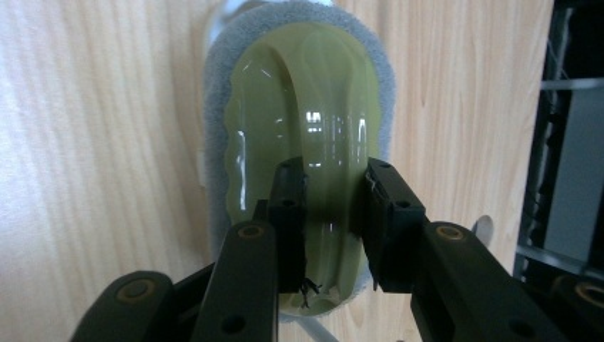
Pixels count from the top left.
Hey, which is nearer the camera, the point at 492,270 or the scrubber at 306,93?
A. the scrubber at 306,93
B. the point at 492,270
Answer: B
Measure how far the scrubber at 306,93 and the point at 569,174 are from each other.
A. 85 centimeters
B. 164 centimeters
Answer: B
Which one is farther, camera-wise: the point at 351,130 or the point at 569,174?
A. the point at 569,174
B. the point at 351,130
Answer: A
ok so the point at 188,110 and the point at 590,110, which one is further away from the camera in this shot
A. the point at 590,110
B. the point at 188,110
Answer: A
nearer the camera? the point at 348,285 or the point at 160,255
A. the point at 160,255
B. the point at 348,285
Answer: B
The point at 188,110 is how far from the point at 160,255?
A. 15 centimeters
B. 3 centimeters
C. 7 centimeters
Answer: C
